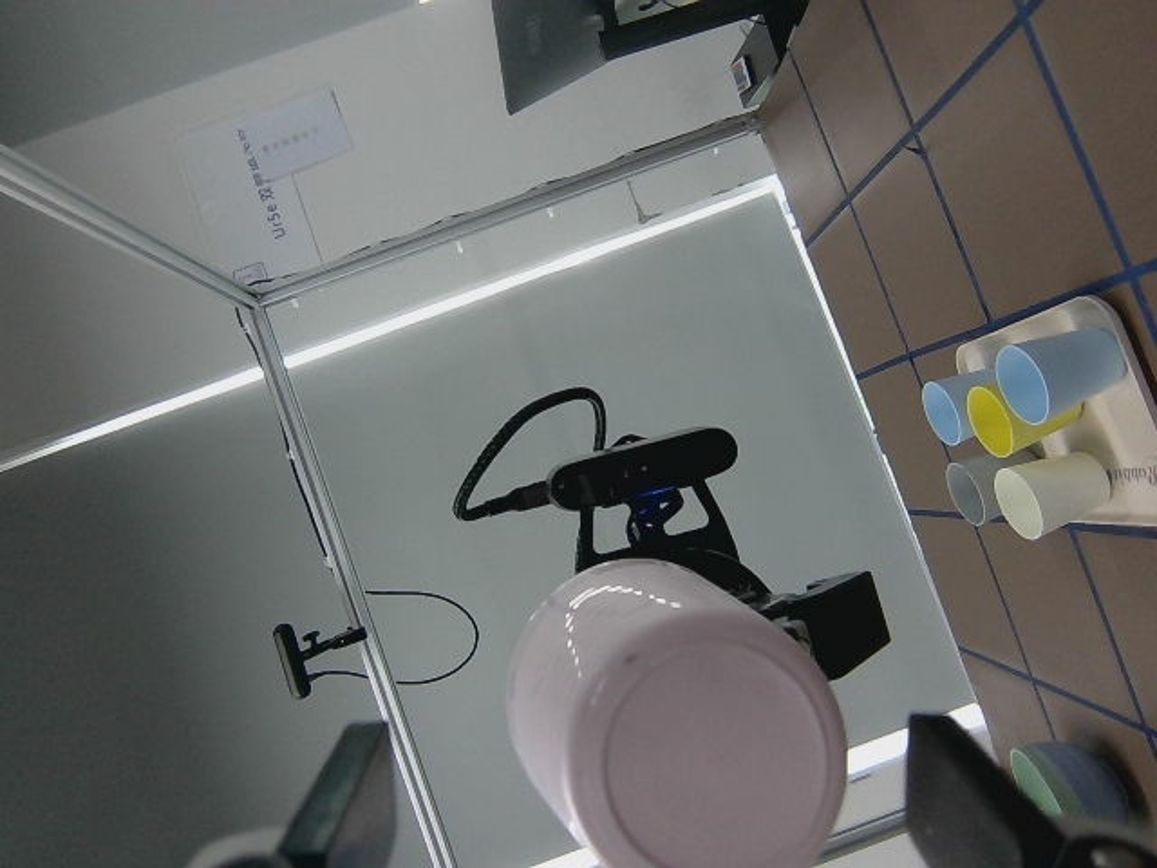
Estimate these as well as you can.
| width (the IKEA cup at pixel column 1045, row 375) | 0.07 m |
